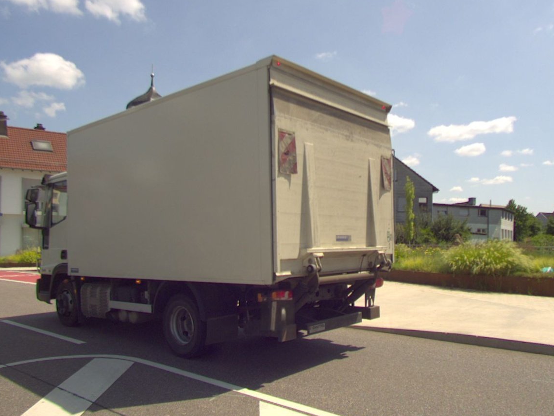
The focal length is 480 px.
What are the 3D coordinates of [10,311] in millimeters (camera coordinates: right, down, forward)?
(-5264, 1994, 9503)

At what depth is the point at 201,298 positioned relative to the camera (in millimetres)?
6087

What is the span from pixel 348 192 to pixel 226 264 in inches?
60.8

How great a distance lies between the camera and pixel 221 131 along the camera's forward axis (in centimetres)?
515

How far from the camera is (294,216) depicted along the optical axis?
448 cm

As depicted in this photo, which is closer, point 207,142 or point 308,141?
point 308,141

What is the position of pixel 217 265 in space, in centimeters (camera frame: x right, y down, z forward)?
(-63, 59, 512)

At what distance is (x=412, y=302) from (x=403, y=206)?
1206mm

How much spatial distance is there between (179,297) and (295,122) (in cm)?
264

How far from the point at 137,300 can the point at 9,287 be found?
1048 centimetres

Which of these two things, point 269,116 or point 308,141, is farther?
point 269,116

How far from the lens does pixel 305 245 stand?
14.3 feet

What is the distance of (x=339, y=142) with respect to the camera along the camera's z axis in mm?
4213

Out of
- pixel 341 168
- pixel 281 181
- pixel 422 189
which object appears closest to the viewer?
pixel 341 168

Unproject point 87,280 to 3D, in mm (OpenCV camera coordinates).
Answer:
(-2994, 1110, 7626)

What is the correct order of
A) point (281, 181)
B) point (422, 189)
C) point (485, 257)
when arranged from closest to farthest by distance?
point (281, 181) < point (422, 189) < point (485, 257)

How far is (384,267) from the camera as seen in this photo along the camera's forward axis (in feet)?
14.6

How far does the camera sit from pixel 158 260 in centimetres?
581

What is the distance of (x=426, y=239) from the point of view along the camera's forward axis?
17.9 ft

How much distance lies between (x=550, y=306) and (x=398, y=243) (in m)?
5.51

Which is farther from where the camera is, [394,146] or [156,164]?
[156,164]

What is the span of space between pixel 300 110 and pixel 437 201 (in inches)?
89.2

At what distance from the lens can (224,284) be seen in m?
5.04
